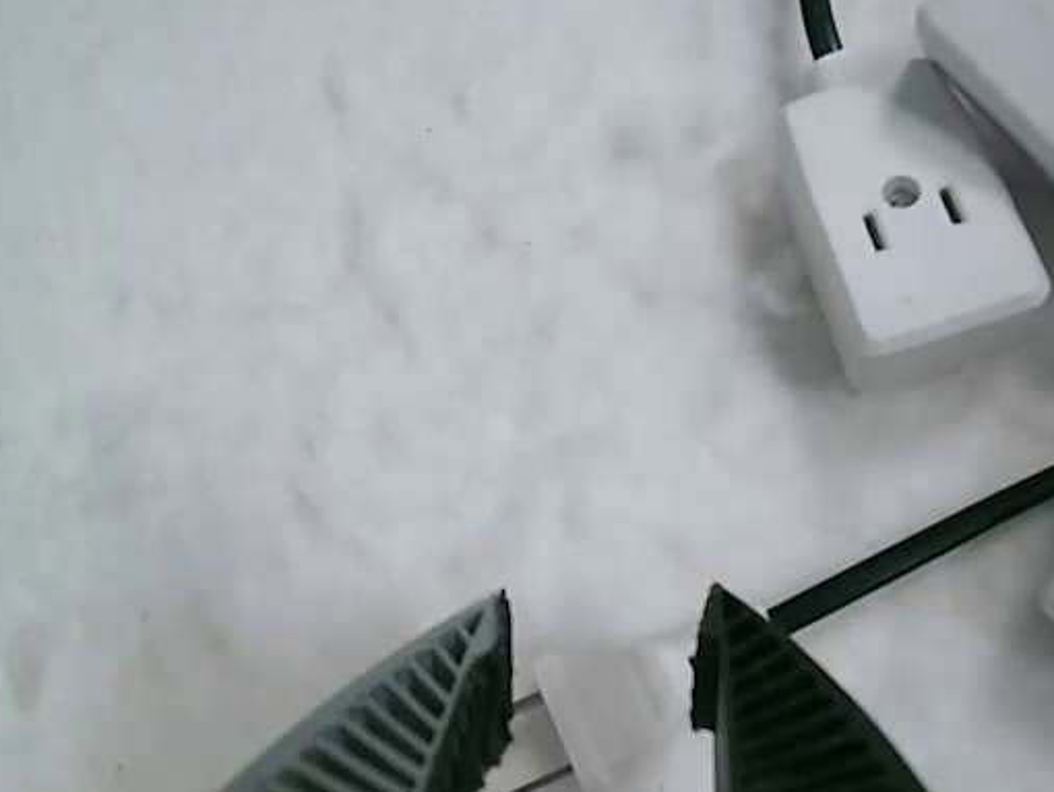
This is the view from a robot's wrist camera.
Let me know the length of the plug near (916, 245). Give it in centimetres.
about 4.4 cm
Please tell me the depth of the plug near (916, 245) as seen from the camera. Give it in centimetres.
about 13.3 cm
